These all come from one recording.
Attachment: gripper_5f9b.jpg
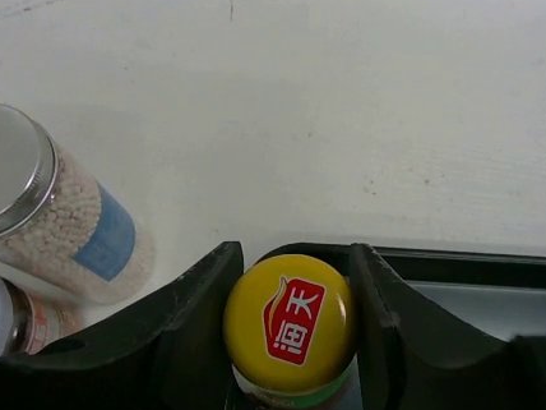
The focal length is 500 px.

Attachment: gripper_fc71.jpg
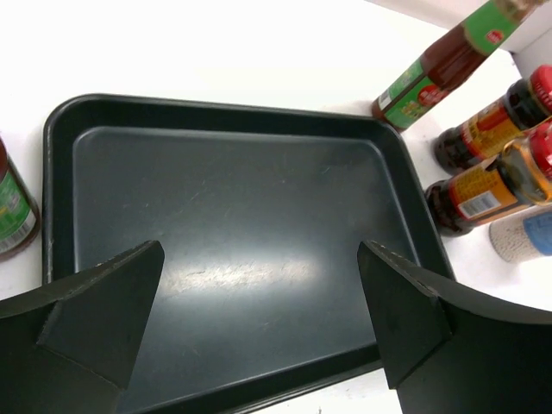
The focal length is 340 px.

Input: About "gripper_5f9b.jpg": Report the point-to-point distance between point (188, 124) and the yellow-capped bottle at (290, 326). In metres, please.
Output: Around 0.292m.
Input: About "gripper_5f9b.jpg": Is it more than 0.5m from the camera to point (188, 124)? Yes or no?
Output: No.
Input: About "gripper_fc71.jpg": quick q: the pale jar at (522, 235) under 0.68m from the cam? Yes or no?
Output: Yes.
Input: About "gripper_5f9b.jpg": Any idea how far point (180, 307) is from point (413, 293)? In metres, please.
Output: Around 0.046m.
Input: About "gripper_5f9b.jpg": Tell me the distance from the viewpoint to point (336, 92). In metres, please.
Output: Around 0.382m.
